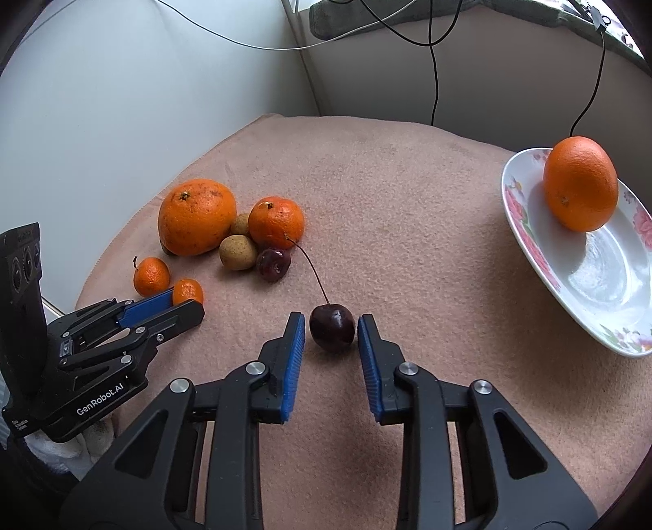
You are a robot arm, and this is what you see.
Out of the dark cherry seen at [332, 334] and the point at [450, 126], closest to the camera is the dark cherry seen at [332, 334].
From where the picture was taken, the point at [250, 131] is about 0.358 m away.
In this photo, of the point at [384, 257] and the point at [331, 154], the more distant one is the point at [331, 154].
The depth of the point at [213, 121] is 0.329 m.
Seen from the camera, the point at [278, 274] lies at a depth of 0.161 m.
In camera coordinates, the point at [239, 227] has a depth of 0.187 m.
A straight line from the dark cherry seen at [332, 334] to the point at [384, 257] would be 0.063 m long.
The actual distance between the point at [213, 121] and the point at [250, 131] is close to 0.064 m.
